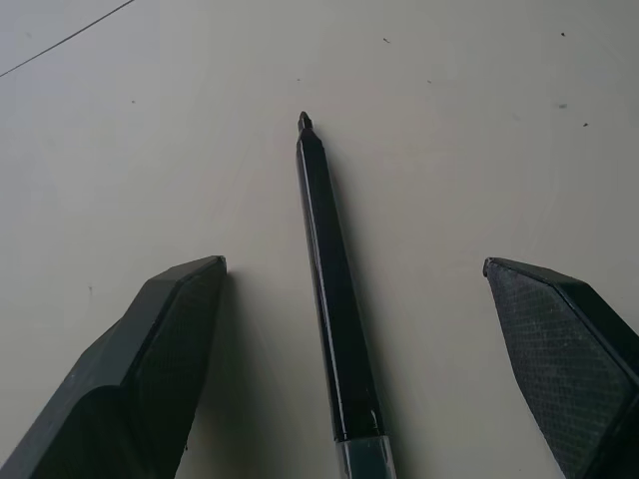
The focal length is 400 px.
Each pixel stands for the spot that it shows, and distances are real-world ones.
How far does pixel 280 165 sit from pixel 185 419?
0.258 feet

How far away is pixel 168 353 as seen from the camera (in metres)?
0.07

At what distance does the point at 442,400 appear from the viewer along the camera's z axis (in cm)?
9.2

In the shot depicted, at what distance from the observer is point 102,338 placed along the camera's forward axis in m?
0.06

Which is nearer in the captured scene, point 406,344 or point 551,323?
point 551,323

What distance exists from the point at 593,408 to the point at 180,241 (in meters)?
0.10

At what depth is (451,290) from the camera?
0.11 m

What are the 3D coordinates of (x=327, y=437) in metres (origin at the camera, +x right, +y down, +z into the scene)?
(0.002, 0.044, 0.088)

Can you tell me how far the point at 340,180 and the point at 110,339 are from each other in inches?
3.18

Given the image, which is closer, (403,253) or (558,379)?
(558,379)

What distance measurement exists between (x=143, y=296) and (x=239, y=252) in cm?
4.1

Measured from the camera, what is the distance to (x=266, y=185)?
0.12 metres

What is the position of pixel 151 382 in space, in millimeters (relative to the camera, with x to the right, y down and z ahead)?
(-26, 22, 61)

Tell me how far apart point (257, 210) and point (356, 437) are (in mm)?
67

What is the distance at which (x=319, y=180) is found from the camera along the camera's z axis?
11.4cm

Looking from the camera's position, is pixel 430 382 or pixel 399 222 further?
pixel 399 222

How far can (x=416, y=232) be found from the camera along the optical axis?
115 millimetres

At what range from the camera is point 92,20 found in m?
0.17

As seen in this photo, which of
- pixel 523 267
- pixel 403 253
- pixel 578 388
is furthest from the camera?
pixel 403 253

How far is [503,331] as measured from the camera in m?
0.09

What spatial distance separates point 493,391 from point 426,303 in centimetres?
2.6

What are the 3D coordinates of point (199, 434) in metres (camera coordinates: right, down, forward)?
(-0.026, 0.043, 0.086)

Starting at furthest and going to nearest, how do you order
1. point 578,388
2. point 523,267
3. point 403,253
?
point 403,253 → point 523,267 → point 578,388
